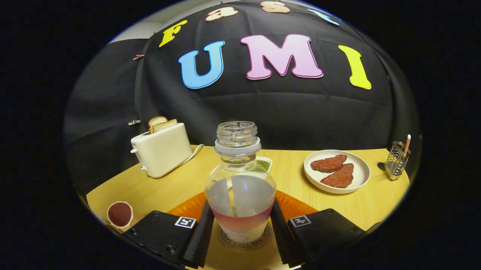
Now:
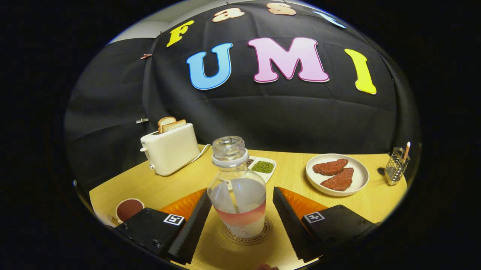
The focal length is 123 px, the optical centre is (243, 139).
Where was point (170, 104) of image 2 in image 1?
[162, 105]
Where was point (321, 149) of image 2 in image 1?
[318, 145]
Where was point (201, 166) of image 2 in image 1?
[194, 167]
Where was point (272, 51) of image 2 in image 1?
[265, 48]
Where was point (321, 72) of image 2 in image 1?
[315, 68]
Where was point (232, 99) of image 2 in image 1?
[224, 98]
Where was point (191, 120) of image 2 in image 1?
[183, 120]
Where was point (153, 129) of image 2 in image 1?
[145, 130]
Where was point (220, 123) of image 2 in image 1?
[213, 123]
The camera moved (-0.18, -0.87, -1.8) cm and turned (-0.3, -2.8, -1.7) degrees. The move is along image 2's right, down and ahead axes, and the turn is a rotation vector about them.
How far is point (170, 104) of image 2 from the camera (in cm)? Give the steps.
Same point in image 1: (162, 105)
Lens distortion: too large to triangulate
Depth by eye ~ 70.8 cm
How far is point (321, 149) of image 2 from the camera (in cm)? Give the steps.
Same point in image 1: (318, 145)
Lens distortion: too large to triangulate
Depth by eye ~ 48.5 cm
